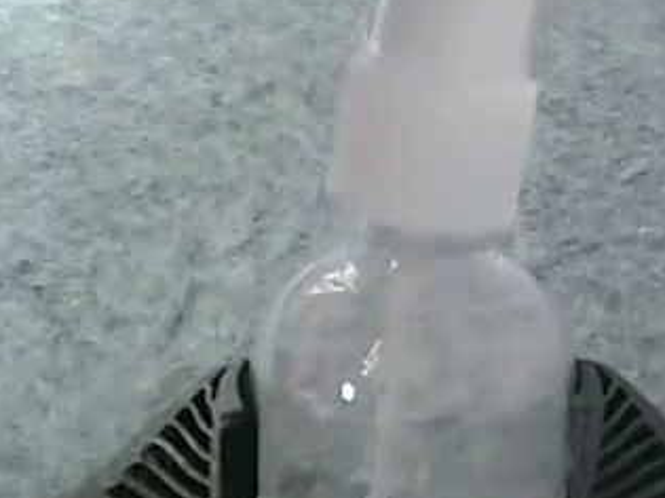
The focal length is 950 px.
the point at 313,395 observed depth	123 millimetres
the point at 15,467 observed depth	258 millimetres
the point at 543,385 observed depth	124 millimetres
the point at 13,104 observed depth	356 millimetres
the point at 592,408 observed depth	117 millimetres
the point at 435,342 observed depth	118 millimetres
